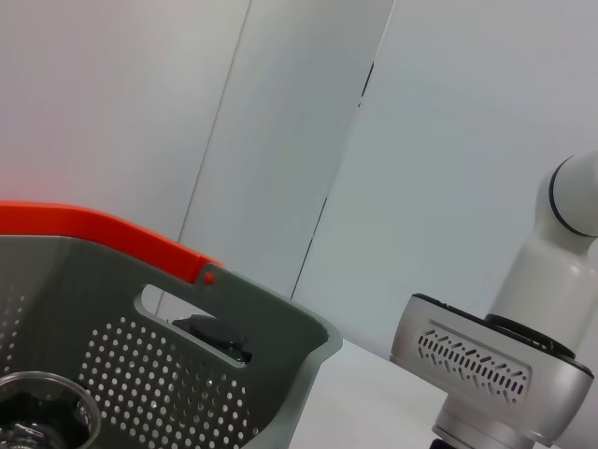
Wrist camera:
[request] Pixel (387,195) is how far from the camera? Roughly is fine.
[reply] 0.90 meters
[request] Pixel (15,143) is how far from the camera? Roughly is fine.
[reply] 0.42 meters
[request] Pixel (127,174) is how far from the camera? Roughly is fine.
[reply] 0.53 meters
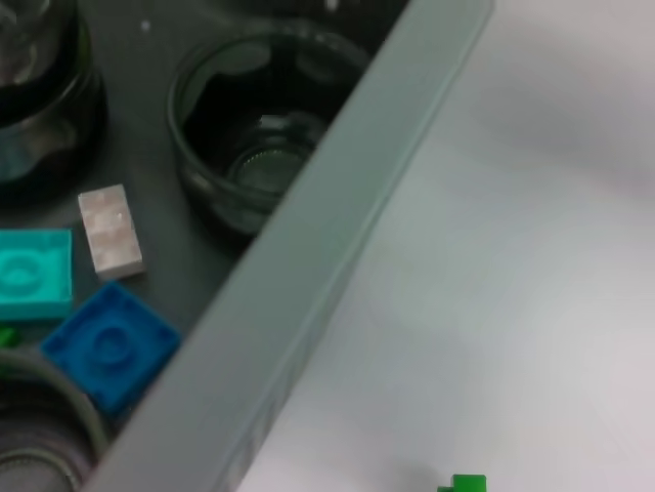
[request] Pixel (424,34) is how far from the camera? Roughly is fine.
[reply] 0.08 meters
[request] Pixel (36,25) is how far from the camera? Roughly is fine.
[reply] 0.18 meters
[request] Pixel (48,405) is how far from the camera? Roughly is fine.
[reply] 0.19 meters
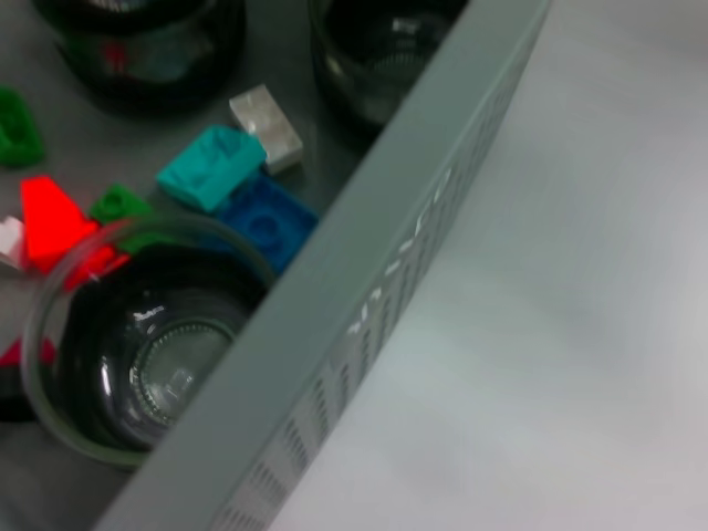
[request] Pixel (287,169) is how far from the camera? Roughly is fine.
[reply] 0.27 meters
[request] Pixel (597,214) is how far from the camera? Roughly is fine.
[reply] 0.26 meters
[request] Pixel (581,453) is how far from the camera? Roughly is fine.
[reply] 0.23 meters
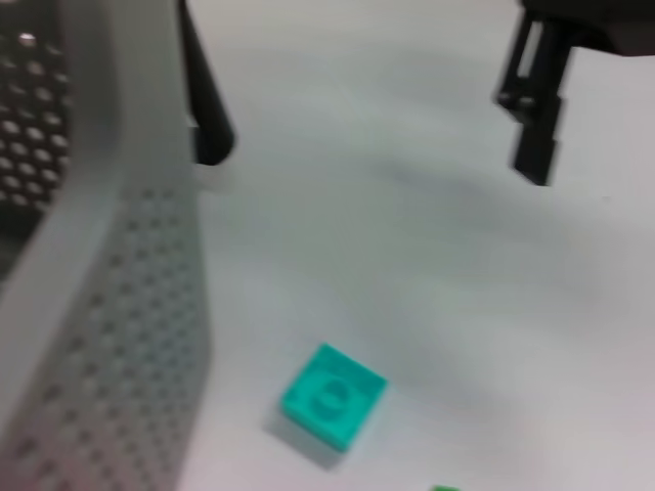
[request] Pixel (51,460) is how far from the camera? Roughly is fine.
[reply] 0.11 meters
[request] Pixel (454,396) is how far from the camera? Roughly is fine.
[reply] 0.26 meters
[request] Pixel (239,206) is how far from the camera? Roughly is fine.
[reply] 0.32 meters
